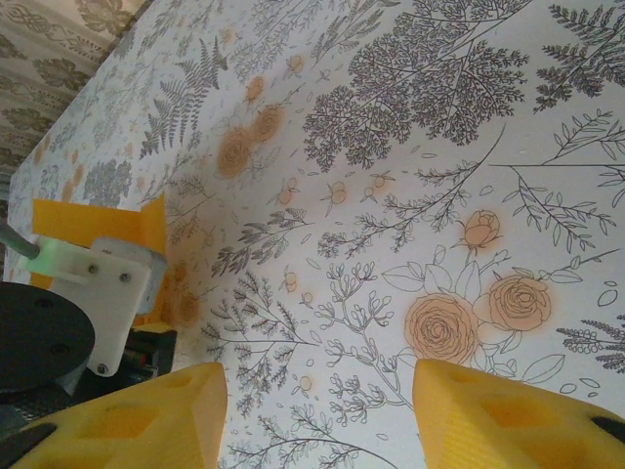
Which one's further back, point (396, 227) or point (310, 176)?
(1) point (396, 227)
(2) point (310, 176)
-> (2) point (310, 176)
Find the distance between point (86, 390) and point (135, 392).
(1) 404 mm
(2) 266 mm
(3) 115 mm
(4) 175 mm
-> (4) 175 mm
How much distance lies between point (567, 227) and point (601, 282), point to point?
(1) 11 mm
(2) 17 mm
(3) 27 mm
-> (3) 27 mm
